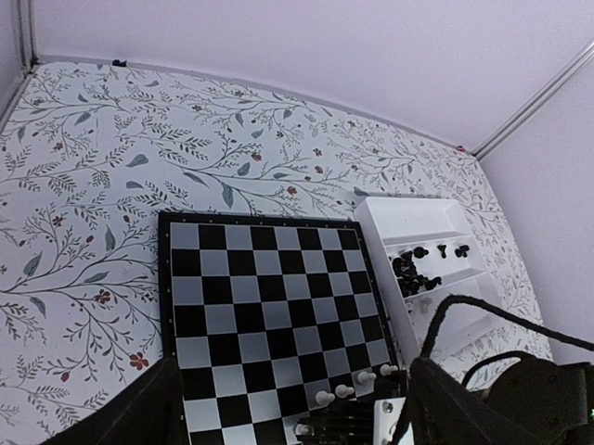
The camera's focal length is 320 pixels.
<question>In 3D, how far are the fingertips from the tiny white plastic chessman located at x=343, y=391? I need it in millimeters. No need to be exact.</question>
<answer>267mm</answer>
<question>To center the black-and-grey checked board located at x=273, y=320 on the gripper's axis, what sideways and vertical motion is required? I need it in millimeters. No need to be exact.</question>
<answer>24mm to the left / 156mm down</answer>
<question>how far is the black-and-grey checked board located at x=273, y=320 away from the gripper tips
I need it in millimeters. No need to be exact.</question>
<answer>247mm</answer>
